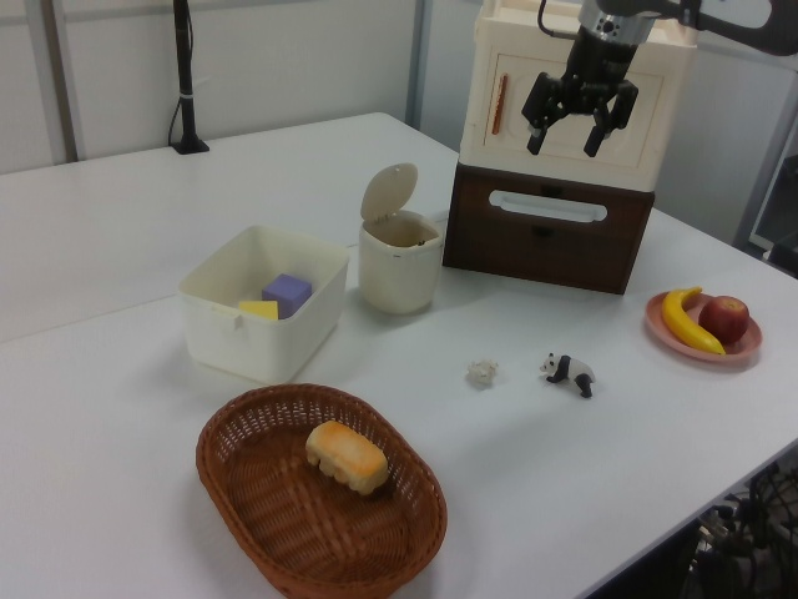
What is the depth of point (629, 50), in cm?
91.7
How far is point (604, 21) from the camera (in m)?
0.883
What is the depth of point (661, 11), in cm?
72.0
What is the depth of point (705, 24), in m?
0.687
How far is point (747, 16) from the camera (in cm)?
65.4
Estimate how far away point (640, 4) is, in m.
0.737
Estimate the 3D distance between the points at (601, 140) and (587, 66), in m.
0.130
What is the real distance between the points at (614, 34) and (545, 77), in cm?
9.7
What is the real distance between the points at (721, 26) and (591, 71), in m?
0.255
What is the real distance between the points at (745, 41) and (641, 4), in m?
0.116
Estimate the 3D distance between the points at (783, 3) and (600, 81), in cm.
30.8
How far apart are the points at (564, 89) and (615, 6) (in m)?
0.190
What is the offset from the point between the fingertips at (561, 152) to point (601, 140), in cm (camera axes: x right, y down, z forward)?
5.2, -1.6, -0.6
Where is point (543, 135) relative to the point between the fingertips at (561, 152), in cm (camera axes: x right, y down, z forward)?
-3.4, -1.4, -4.5
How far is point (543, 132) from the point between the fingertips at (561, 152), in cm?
6.0
